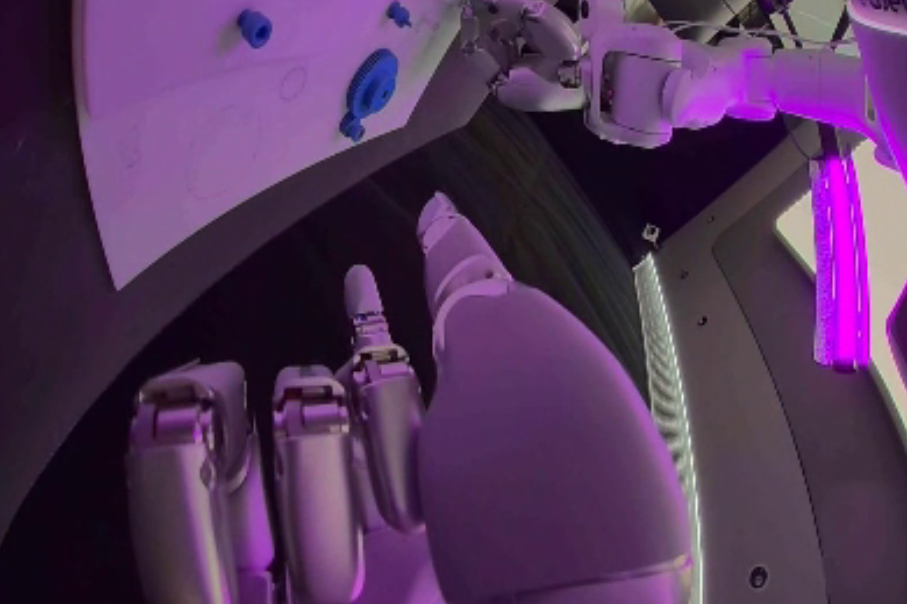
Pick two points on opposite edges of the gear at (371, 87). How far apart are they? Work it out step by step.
Physical size ≈ 5.6 cm
Opposite edges: (354, 113), (392, 57)
Apparent size = √((392 − 354)² + (113 − 57)²) = 68 px
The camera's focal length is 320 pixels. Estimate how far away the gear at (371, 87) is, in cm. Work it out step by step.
Depth = focal length × physical size / apparent size = 320 × 5.6 / 68 = 26.4 cm
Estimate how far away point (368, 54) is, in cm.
23.1
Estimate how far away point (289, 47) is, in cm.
15.5
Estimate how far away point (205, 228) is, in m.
0.22
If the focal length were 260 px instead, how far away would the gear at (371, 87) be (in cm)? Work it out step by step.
Depth = focal length × physical size / apparent size = 260 × 5.6 / 68 = 21.4 cm
